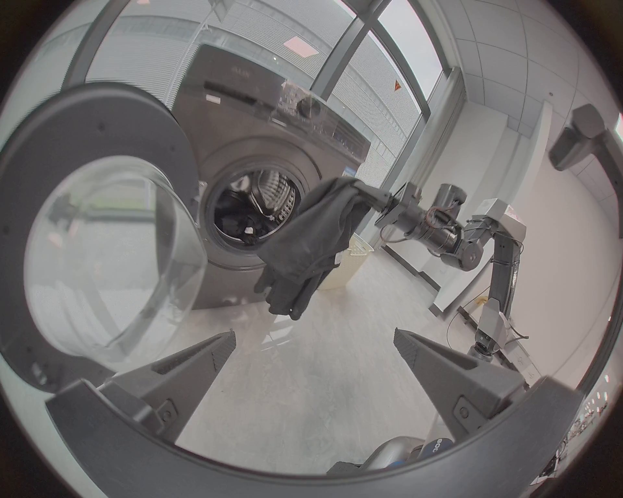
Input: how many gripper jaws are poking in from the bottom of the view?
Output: two jaws
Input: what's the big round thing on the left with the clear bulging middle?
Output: it's the open door of a front-loading washer.
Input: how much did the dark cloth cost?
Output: can't tell from the photo
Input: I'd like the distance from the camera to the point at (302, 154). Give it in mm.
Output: 440 millimetres
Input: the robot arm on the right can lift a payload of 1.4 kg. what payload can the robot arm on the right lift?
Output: it can lift 1.4 kg.
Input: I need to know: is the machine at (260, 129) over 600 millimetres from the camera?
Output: no
